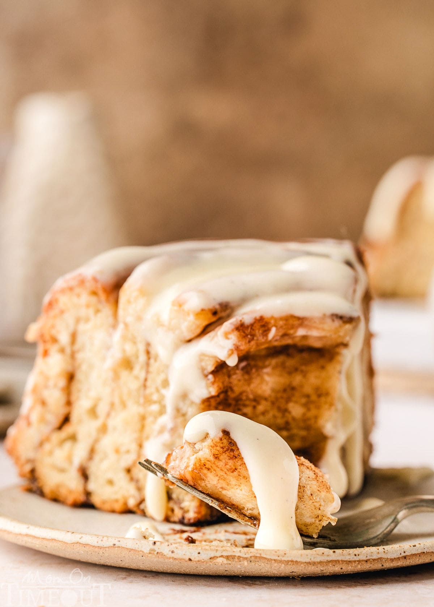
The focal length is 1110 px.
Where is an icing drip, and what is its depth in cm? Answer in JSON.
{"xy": [261, 473], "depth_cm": 26.7}
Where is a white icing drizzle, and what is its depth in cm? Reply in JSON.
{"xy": [247, 299], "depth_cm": 30.2}
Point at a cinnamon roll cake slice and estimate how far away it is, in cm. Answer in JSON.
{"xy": [196, 365], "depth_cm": 30.1}
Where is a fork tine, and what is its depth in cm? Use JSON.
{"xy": [198, 494], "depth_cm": 27.2}
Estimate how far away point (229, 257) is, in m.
0.325
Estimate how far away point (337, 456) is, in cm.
32.0
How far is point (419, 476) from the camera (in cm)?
33.4
